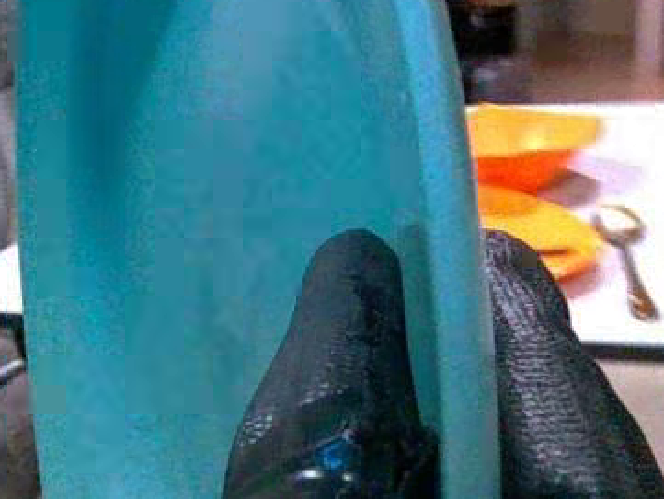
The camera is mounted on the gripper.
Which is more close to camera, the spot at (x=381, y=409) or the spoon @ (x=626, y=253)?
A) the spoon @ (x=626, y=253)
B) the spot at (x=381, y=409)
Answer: B
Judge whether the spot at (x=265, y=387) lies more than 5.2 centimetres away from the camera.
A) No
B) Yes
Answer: B
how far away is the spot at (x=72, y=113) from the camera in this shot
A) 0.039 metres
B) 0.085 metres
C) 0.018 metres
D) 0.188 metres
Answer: D
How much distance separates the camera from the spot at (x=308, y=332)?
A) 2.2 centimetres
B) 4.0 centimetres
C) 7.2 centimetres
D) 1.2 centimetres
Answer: C
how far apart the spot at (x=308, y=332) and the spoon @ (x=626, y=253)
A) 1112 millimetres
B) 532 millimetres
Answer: B
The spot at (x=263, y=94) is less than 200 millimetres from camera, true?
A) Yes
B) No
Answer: A
